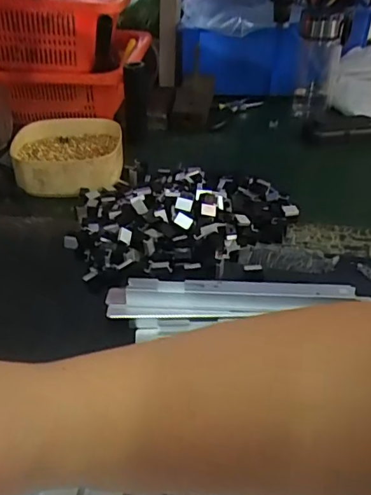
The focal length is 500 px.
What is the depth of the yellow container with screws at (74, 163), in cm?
64.6
